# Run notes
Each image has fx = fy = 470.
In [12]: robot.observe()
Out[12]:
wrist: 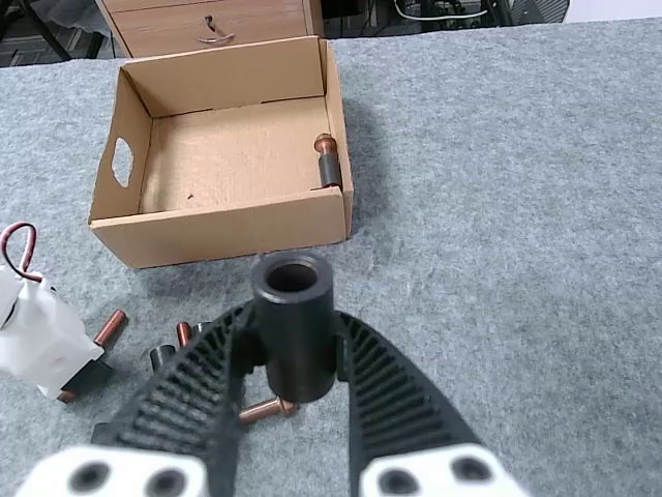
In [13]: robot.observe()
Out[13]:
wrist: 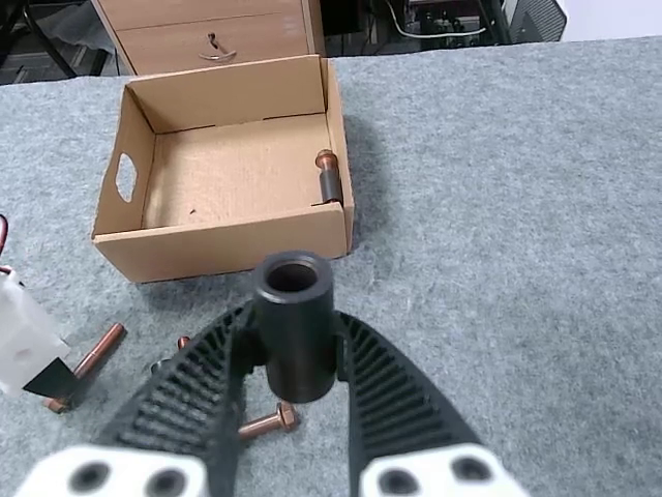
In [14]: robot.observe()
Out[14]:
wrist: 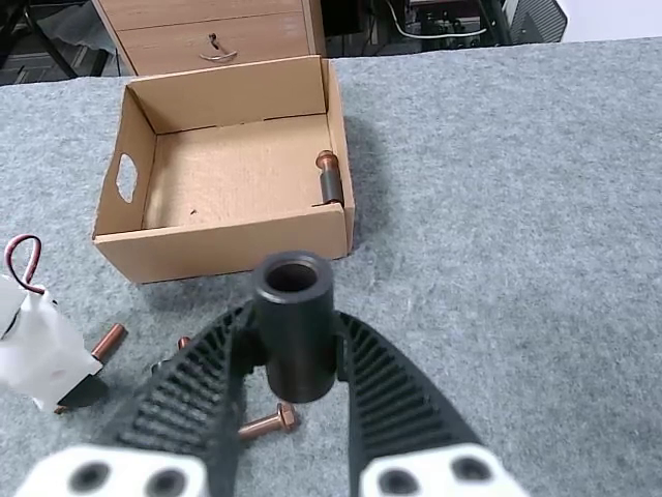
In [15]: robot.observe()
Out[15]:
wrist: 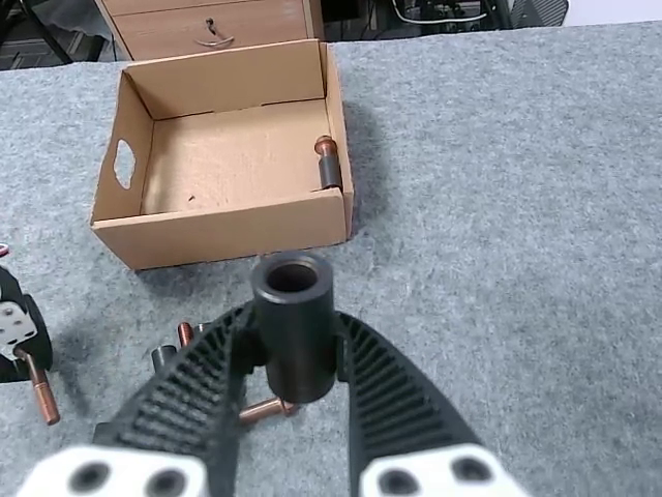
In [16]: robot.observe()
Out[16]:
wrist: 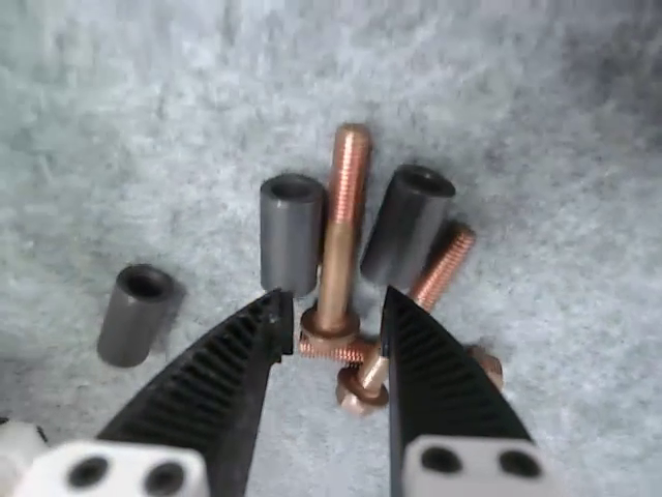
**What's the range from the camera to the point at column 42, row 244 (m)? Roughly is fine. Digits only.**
0.15

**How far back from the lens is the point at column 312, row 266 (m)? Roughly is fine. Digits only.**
0.14

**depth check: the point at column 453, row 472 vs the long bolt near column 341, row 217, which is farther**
long bolt near column 341, row 217

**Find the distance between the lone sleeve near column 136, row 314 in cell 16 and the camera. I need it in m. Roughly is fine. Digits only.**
0.14

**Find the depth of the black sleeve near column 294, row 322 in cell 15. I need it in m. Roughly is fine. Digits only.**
0.11

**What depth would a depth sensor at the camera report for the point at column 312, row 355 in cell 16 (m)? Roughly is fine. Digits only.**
0.16

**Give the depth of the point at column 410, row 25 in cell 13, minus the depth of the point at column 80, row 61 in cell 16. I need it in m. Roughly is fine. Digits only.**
1.49

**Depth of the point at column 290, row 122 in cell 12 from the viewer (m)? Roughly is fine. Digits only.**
0.46

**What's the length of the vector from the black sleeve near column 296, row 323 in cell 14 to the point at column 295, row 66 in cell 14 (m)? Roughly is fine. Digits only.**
0.37

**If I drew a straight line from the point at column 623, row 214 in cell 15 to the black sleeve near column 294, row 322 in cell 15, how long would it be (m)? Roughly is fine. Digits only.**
0.36

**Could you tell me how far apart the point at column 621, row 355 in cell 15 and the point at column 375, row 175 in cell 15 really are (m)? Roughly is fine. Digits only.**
0.23

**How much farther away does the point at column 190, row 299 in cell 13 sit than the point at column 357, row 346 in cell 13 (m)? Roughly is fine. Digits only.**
0.26

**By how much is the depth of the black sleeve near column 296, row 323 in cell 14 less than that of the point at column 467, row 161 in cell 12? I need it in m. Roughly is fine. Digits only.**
0.30

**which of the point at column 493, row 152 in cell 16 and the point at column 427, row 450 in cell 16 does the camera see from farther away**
point at column 493, row 152 in cell 16

